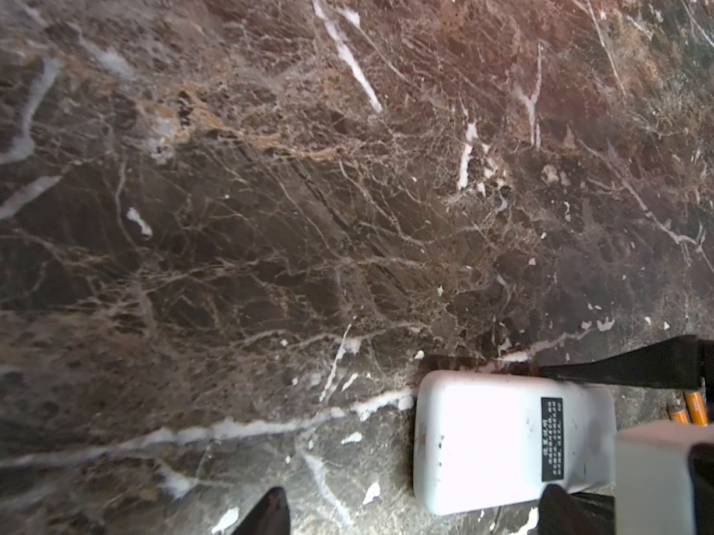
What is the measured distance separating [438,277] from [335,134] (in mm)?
77

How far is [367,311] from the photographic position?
169 mm

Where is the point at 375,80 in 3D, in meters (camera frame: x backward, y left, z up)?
(-0.188, -0.010, 0.082)

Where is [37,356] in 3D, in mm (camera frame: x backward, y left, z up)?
(-123, 88, -24)

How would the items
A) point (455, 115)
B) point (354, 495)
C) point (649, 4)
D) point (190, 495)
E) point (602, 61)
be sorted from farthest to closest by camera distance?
point (649, 4)
point (602, 61)
point (455, 115)
point (354, 495)
point (190, 495)

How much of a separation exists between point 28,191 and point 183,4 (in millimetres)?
80

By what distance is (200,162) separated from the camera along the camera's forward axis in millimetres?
149

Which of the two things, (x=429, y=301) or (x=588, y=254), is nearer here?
(x=429, y=301)

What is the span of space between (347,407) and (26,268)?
0.355 feet

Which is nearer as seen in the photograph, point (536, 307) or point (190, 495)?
point (190, 495)

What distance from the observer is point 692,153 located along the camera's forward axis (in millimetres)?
343

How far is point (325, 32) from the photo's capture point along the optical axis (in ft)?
0.588

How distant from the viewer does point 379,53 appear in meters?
0.191

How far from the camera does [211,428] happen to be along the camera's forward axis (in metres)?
0.138

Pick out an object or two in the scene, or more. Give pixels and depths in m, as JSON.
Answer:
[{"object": "remote", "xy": [486, 440], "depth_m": 0.164}]

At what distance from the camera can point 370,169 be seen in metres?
0.179

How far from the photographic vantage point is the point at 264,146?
16.0 centimetres

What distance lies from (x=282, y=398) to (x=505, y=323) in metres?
0.122
